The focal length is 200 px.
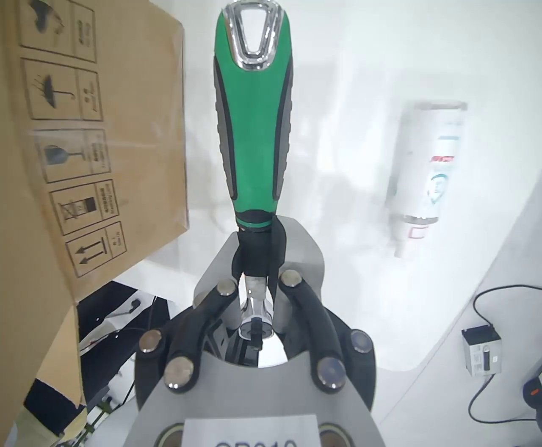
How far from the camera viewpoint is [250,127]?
0.072 metres

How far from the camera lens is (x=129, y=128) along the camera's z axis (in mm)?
171

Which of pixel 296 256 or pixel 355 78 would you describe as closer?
pixel 296 256

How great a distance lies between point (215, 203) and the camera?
0.896ft

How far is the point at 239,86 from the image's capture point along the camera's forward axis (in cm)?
6.5

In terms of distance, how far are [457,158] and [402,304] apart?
0.179 meters

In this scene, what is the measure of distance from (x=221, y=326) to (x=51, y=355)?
23.4 centimetres

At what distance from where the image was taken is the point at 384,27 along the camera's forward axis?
0.533ft

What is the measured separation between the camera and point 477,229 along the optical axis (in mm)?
199

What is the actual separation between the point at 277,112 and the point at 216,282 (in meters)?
0.071

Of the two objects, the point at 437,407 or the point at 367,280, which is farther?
the point at 437,407

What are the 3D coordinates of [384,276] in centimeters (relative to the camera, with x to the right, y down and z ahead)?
(14.0, 7.0, 24.5)

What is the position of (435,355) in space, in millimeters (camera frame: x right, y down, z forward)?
(845, 694, 975)

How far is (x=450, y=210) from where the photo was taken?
0.200m

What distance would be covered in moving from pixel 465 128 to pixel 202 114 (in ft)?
0.873

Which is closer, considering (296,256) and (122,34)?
(296,256)

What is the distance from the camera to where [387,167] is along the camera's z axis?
20.4cm

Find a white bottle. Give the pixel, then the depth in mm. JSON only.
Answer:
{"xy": [425, 169], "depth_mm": 166}
